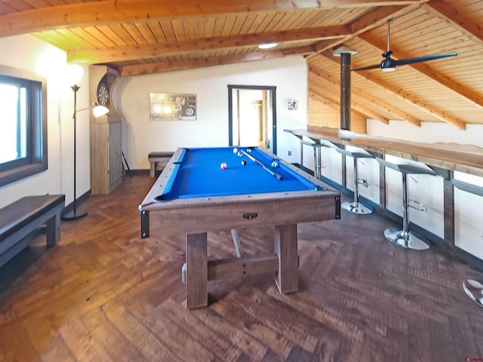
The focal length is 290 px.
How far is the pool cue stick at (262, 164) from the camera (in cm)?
259.0
